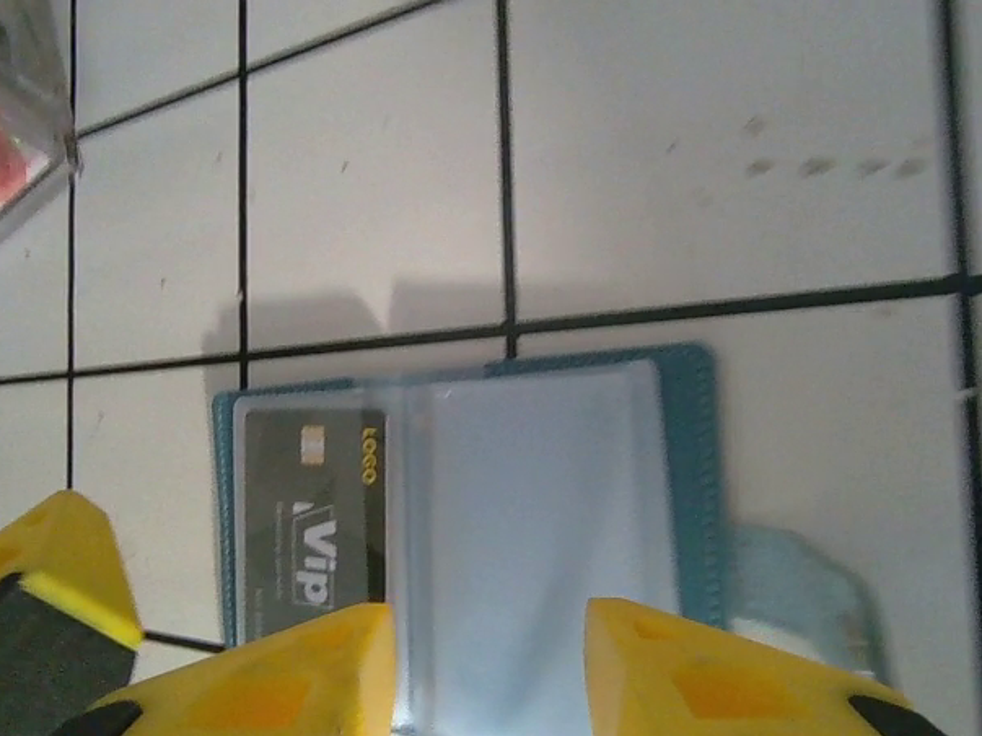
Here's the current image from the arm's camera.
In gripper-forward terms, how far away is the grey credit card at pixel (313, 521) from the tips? Roughly 3.4 in ahead of the tips.
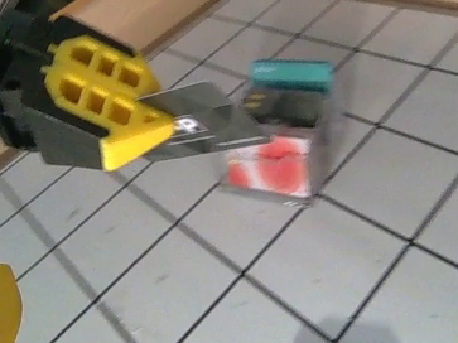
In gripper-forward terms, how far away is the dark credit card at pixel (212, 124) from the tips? Roughly 5.6 in ahead of the tips.
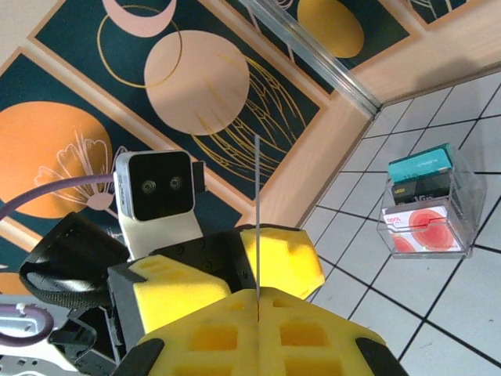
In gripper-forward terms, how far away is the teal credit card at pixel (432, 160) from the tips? Roughly 11.4 in ahead of the tips.
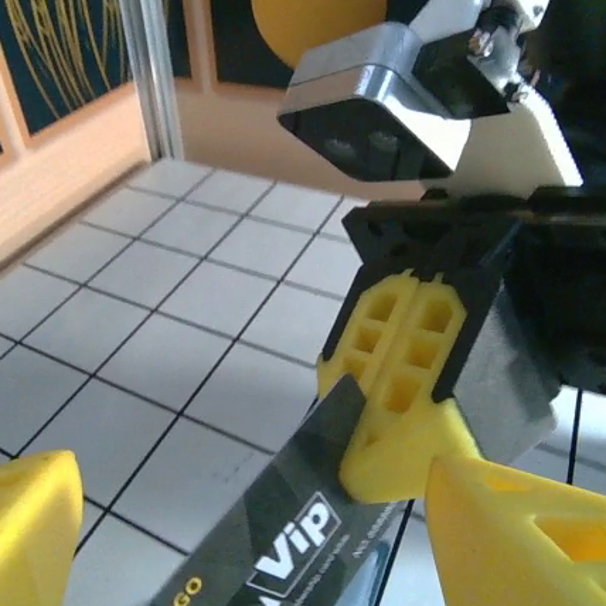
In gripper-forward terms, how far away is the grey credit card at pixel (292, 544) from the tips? Roughly 1.3 in ahead of the tips.
